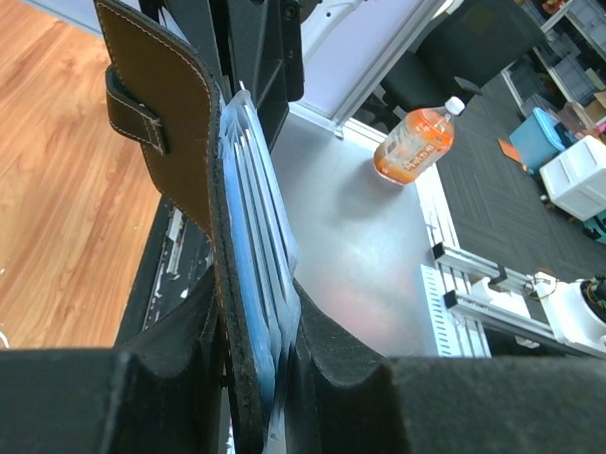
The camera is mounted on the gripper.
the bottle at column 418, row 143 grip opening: 0.104 m
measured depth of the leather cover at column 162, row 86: 0.117 m
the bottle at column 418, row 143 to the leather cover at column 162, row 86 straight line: 0.801 m
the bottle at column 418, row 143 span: 0.202 m
